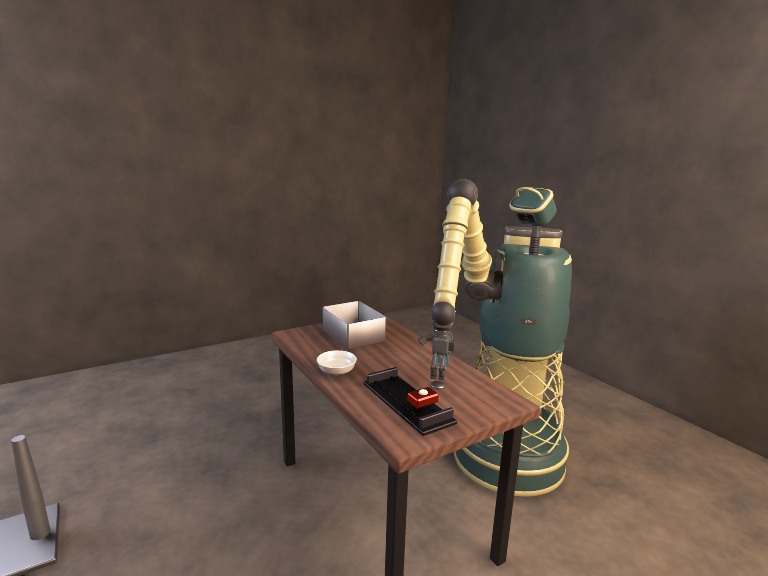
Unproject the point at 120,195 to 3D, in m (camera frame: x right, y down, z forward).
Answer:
(-1.784, -0.626, 3.195)

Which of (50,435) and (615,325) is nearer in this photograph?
(50,435)

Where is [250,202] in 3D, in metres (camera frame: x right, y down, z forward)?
(-1.037, -0.664, 3.666)

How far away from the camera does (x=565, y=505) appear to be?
2190 millimetres

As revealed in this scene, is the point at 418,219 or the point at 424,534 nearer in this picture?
the point at 424,534

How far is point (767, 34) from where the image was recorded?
232.3 cm

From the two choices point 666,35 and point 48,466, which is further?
point 666,35

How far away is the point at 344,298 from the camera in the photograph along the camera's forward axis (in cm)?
434.5

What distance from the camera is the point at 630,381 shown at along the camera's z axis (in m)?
3.186

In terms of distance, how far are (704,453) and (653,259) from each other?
3.760 feet

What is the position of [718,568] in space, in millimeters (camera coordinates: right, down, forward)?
(1332, 1117, 1878)

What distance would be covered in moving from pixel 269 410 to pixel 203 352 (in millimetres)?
1069

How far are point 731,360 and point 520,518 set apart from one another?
1.574 meters

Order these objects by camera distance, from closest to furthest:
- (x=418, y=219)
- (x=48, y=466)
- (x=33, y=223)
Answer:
(x=48, y=466) → (x=33, y=223) → (x=418, y=219)

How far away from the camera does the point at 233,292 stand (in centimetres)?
378.1

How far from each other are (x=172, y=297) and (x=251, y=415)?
126.7 cm

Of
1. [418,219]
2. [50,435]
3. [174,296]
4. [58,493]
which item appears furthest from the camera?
[418,219]

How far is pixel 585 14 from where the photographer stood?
311.4 cm

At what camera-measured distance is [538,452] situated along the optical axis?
219.5 centimetres

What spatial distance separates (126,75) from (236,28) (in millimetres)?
813

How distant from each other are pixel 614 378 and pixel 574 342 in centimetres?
37.6

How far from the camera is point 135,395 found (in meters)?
3.030

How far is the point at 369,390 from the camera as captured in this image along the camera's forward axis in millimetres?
1724
